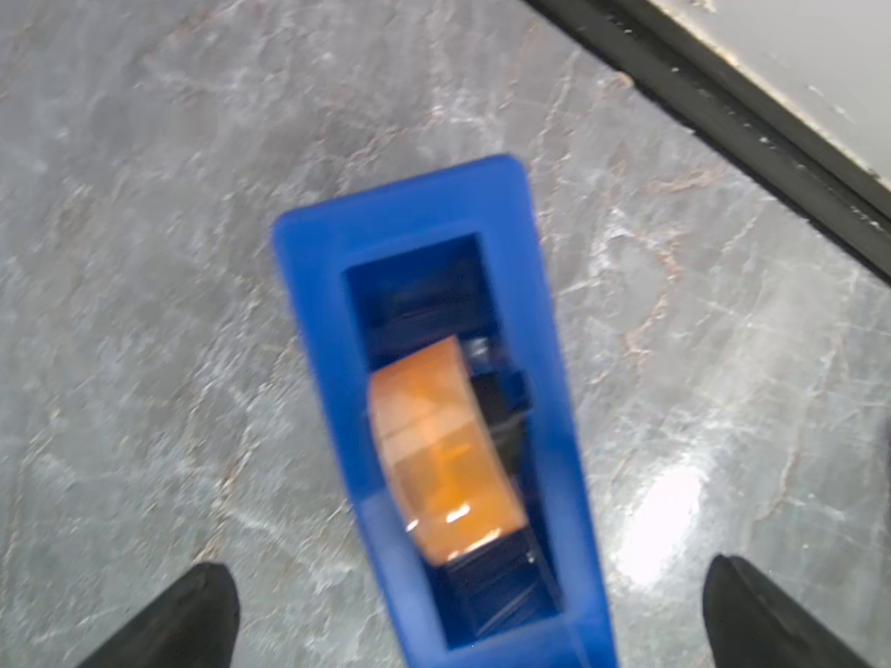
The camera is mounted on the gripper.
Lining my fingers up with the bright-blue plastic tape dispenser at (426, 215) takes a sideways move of 1 cm left.
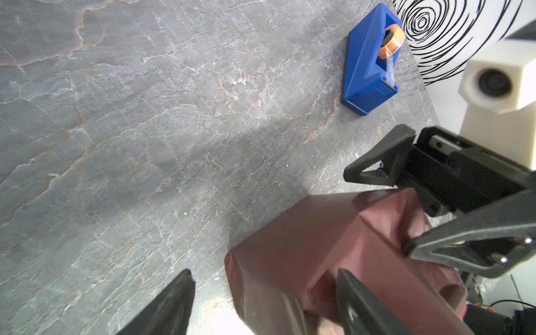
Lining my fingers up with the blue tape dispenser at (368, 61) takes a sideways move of 16 cm right.
